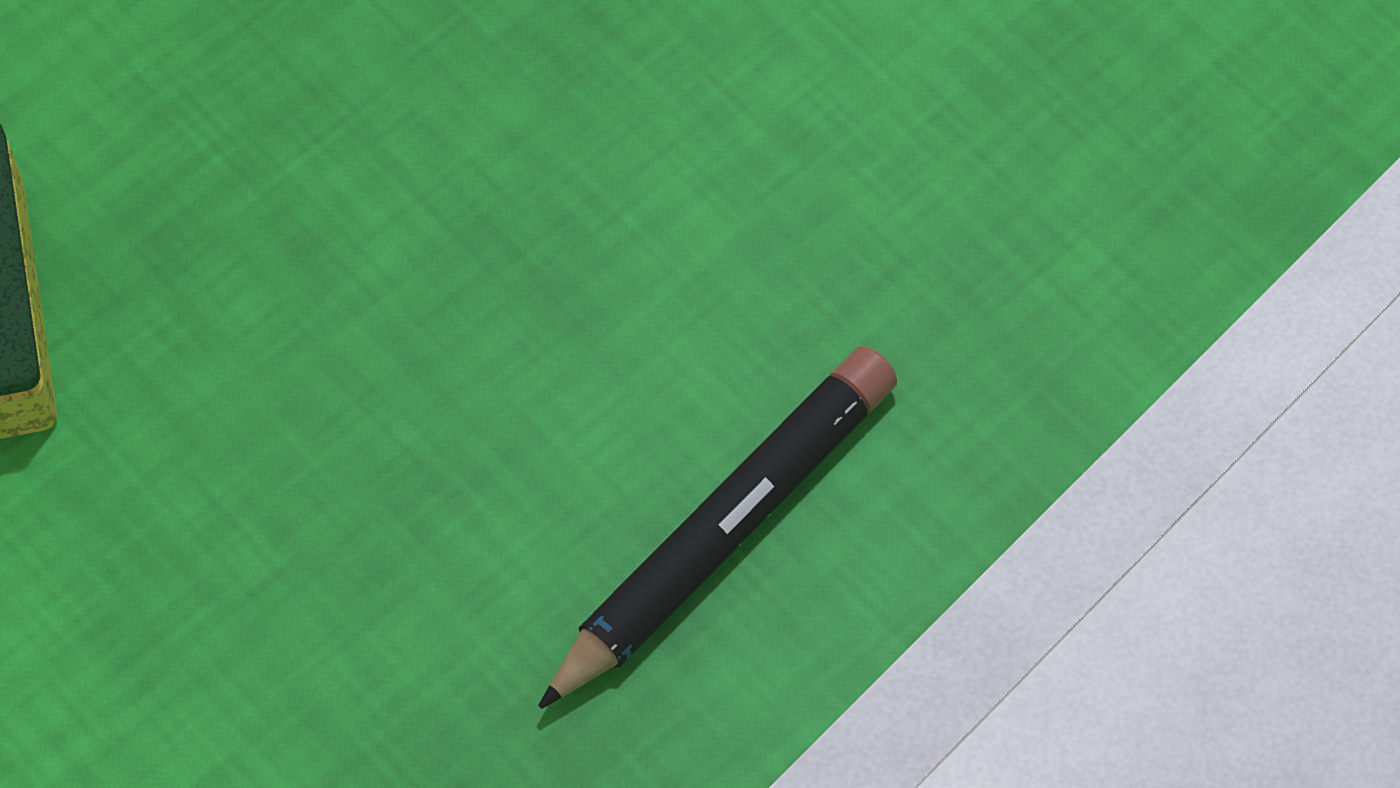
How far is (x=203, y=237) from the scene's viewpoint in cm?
74.0

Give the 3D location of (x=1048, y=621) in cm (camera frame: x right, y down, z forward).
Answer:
(3.9, 2.6, 37.0)

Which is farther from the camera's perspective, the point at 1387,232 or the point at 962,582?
the point at 962,582

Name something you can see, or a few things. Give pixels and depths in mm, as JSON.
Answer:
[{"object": "marker", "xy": [724, 520], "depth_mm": 696}]

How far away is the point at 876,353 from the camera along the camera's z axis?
0.713 metres

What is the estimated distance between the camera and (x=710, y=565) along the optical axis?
69.5 centimetres

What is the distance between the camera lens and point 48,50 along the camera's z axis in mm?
762

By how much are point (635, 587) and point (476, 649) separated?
37mm

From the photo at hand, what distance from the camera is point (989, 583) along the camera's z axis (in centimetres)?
37.2

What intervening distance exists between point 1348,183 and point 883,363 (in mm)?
120

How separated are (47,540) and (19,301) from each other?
52 mm

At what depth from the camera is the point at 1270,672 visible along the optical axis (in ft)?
1.206

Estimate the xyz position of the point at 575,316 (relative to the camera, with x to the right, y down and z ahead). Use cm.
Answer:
(-2.8, -1.7, 73.1)

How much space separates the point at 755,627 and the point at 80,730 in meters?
0.144

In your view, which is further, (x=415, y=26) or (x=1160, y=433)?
(x=415, y=26)

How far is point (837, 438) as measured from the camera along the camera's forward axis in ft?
2.324

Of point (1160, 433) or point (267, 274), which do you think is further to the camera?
point (267, 274)

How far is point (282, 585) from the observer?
0.703 metres
